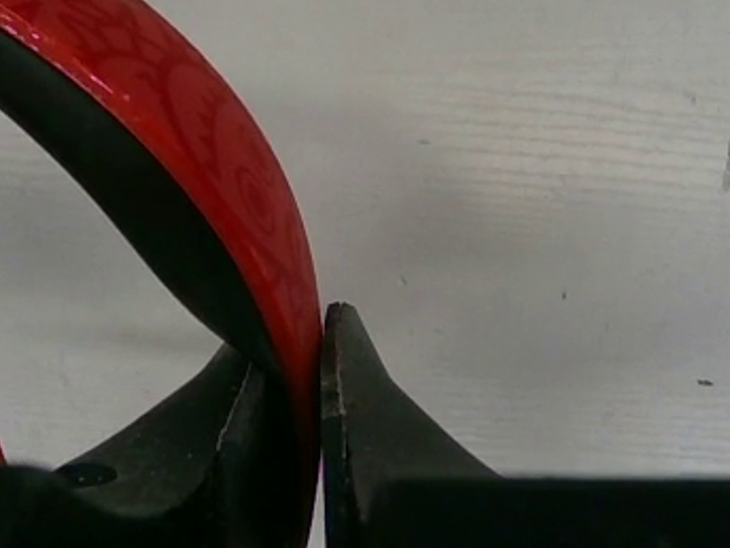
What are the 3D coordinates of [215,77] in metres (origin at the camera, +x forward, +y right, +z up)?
(0.110, -0.020, 0.026)

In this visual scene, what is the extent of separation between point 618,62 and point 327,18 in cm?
9.9

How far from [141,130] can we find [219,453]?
36 millimetres

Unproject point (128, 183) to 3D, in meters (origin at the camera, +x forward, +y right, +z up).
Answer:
(0.095, -0.027, 0.011)

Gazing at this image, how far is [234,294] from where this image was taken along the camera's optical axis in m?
0.103

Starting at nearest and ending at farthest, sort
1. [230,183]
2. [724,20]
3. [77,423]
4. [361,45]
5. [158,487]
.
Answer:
[158,487]
[230,183]
[724,20]
[361,45]
[77,423]

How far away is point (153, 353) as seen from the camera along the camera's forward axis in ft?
1.022

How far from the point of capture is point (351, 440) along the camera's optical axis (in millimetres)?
95

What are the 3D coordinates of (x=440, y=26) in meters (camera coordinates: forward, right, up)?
(0.278, 0.025, 0.084)

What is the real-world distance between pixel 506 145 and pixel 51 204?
6.81 inches

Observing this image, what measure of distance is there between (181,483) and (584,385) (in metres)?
0.218

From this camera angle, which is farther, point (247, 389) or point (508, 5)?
point (508, 5)

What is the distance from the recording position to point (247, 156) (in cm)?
10.7

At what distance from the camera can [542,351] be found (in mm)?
280

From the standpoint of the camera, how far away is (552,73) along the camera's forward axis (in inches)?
10.69

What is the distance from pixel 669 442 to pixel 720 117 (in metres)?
0.105

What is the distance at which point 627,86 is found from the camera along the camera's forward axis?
26.7 centimetres

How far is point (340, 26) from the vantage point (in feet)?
0.936

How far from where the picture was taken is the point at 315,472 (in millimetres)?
122

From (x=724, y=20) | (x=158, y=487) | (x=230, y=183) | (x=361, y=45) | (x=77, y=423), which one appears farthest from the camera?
(x=77, y=423)

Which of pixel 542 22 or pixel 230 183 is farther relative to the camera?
pixel 542 22

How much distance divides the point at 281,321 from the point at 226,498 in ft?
0.091
